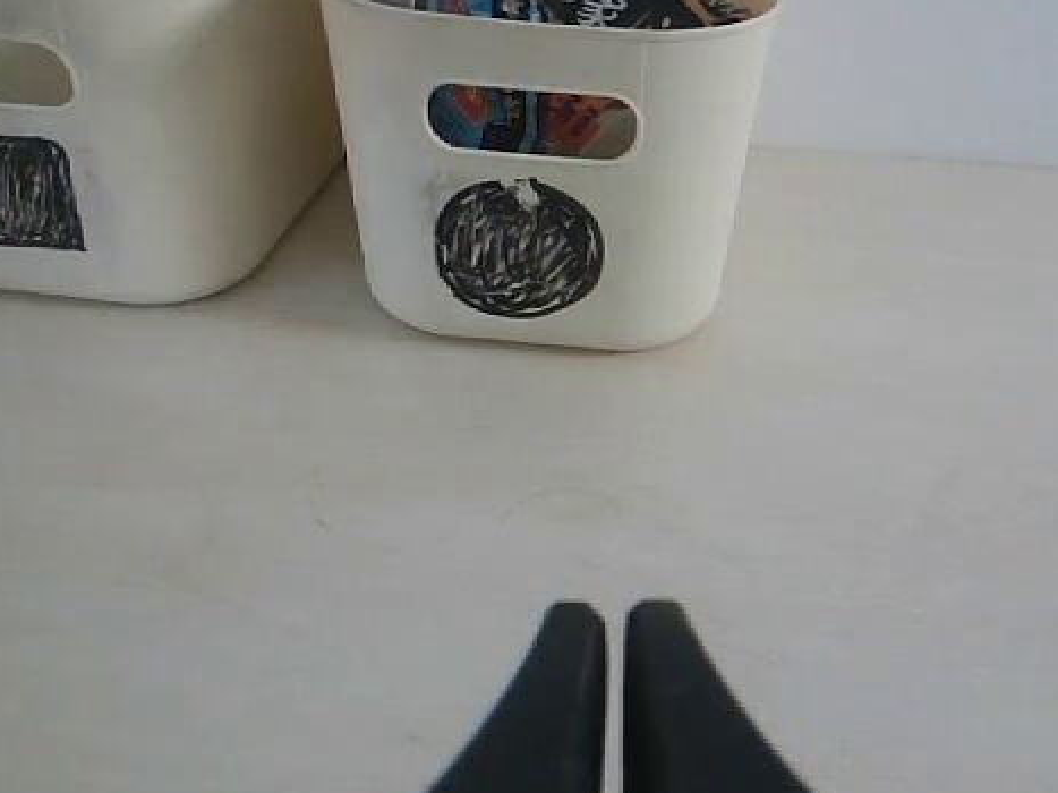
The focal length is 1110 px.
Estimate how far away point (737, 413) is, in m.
0.448
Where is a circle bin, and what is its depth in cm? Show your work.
Pixel: (640, 218)
Edge pixels: (343, 117), (753, 117)
Apparent size = 753 - 343 = 410 px
Real size ~ 15.6 cm
Depth = focal length * real size / apparent size = 1110 * 15.6 / 410 = 42.2 cm
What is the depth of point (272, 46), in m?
0.474
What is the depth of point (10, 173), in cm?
44.1
